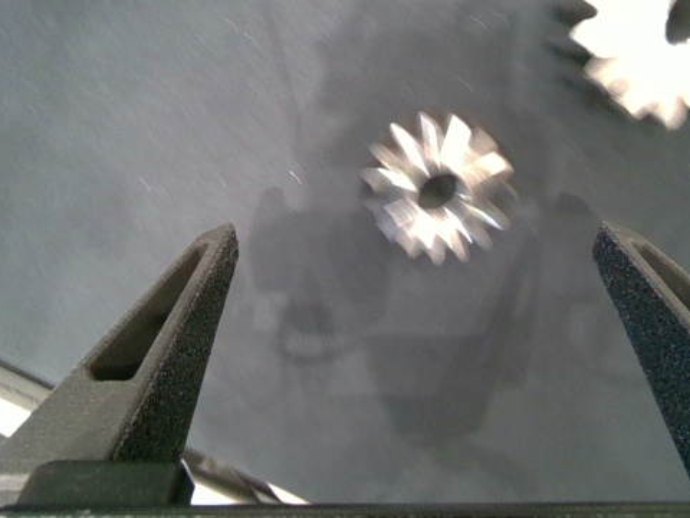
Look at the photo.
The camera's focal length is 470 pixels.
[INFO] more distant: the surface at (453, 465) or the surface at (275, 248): surface at (453, 465)
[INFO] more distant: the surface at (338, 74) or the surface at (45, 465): surface at (338, 74)
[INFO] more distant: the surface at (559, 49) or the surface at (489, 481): surface at (489, 481)
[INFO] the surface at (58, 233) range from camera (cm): 19.0
